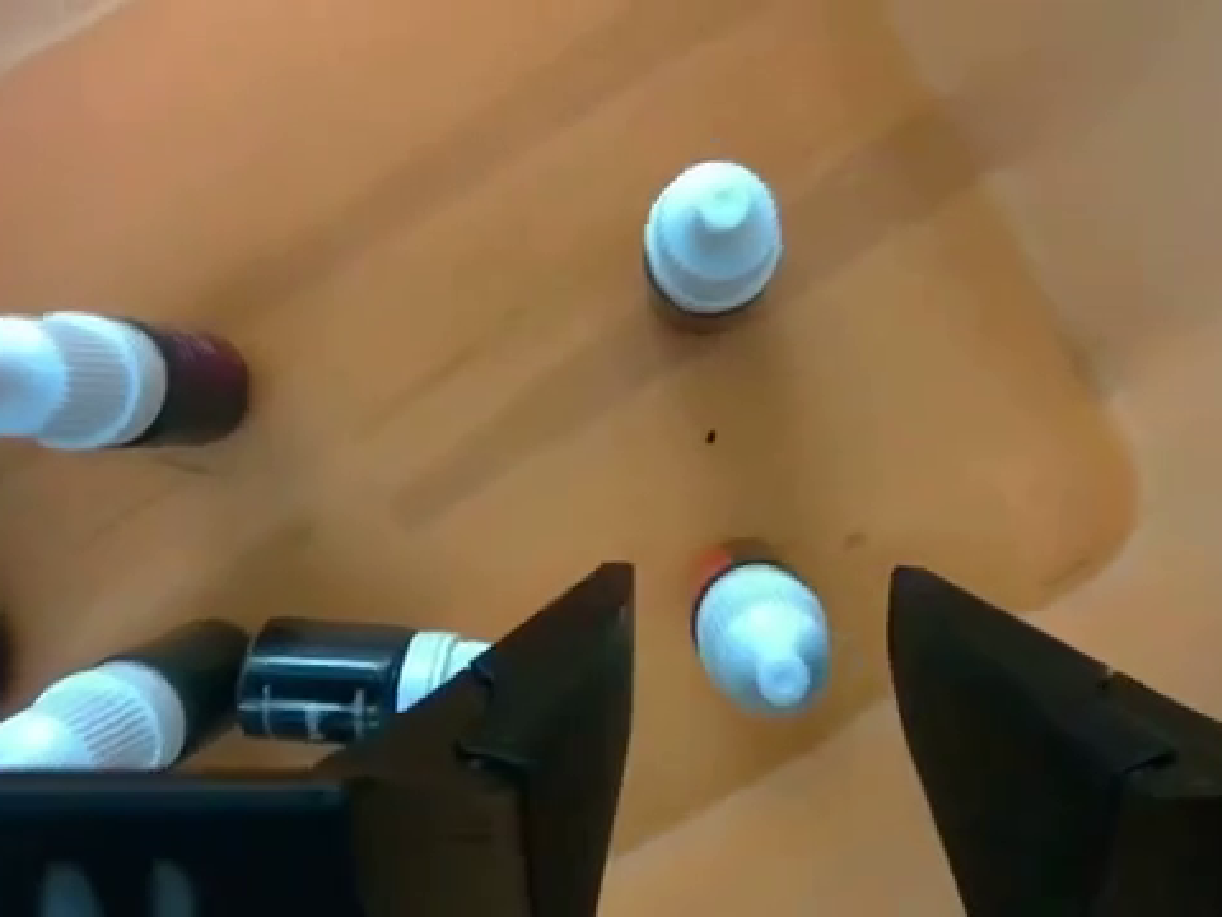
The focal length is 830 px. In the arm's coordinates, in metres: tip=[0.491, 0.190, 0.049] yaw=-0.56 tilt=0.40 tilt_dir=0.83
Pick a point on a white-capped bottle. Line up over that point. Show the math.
White-capped bottle: pixel (75, 380)
Spot straight below the gripper: (777, 609)
Error right in the picture ≈ -0.087 m
Error up in the picture ≈ 0.030 m
Picture right, in the arm's axes = (cos(yaw), sin(yaw)) = (cos(-0.56), sin(-0.56)) = (0.847, -0.531)
Picture up, in the arm's axes = (-sin(yaw), cos(yaw)) = (0.531, 0.847)
Move = error right × picture right + error up × picture up = -0.087 × (0.847, -0.531) + 0.030 × (0.531, 0.847) = (-0.058, 0.072) m
New position = tip + move = (0.491, 0.190) + (-0.058, 0.072) = (0.433, 0.262) m
Length of the move = √((-0.058)² + 0.072²) = 0.092 m
Lined up before the move (within 0.02 m)? 0.092 ≥ 0.02, so no
